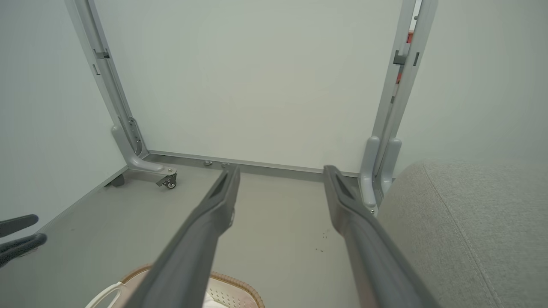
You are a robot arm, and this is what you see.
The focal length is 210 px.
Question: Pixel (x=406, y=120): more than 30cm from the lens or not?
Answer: yes

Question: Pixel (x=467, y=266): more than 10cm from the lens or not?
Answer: yes

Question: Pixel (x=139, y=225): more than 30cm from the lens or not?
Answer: yes

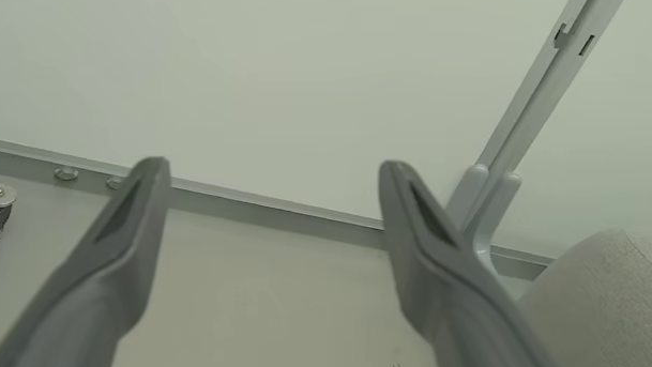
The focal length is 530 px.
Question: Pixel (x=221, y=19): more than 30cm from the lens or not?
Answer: yes

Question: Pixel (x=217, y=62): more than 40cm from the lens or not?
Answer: yes

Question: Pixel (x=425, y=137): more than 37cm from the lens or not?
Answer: yes

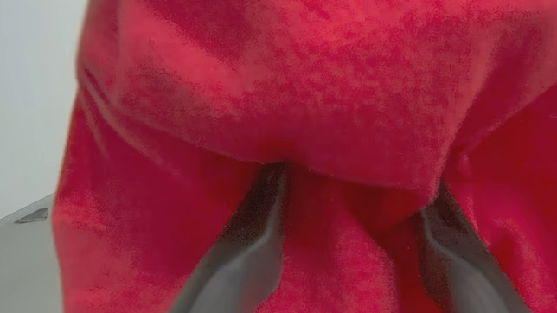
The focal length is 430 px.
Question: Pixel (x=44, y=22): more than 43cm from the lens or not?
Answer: yes

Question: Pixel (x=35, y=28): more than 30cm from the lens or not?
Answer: yes

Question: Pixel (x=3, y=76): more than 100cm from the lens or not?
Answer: no

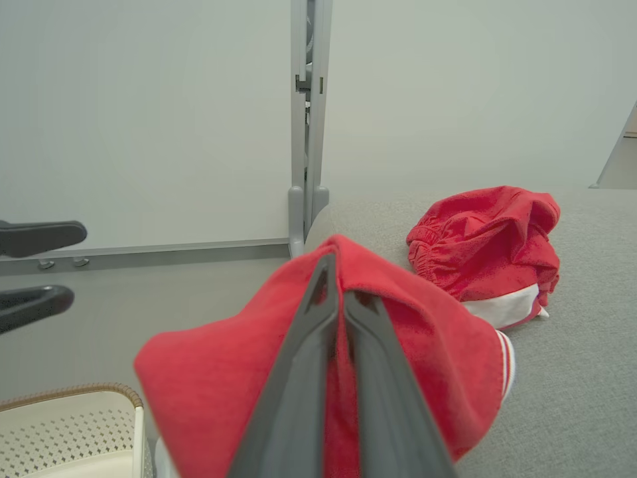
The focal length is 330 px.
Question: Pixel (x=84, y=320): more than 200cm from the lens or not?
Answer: no

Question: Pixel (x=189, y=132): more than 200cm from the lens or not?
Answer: no

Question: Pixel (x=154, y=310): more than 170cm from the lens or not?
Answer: no

